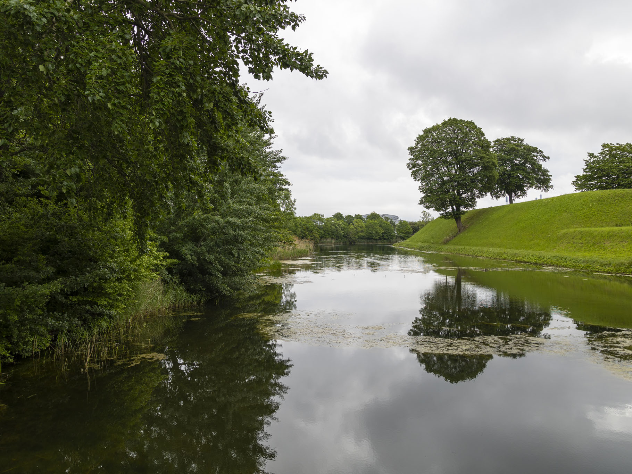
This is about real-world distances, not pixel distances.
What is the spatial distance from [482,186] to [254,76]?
4633 centimetres

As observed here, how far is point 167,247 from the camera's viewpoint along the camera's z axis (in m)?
13.5

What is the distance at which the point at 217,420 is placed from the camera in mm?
5443

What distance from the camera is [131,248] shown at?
30.8 ft

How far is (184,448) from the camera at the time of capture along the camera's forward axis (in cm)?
470

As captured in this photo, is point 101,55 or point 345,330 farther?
point 345,330

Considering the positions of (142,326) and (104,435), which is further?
(142,326)

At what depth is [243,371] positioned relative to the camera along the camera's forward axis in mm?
7443

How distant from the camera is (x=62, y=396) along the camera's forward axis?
607cm

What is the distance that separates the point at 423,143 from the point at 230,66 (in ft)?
155

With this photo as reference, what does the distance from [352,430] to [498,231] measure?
4353 cm

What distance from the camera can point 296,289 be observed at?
725 inches

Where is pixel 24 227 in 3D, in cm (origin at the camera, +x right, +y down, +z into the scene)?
(-595, -20, 712)

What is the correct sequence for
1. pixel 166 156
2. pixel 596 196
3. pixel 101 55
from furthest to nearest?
pixel 596 196 → pixel 166 156 → pixel 101 55

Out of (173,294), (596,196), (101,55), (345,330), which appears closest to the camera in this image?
(101,55)

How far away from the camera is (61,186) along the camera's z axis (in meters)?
5.28

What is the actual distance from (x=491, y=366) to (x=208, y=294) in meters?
10.8

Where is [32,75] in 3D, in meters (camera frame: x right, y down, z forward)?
(-3.92, -2.23, 4.82)

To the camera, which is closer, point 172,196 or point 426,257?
point 172,196

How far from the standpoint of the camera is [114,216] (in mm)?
8324

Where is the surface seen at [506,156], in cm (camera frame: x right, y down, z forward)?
(3119, -1315, 5900)

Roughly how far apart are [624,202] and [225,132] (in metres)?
42.2

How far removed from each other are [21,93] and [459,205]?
163 feet
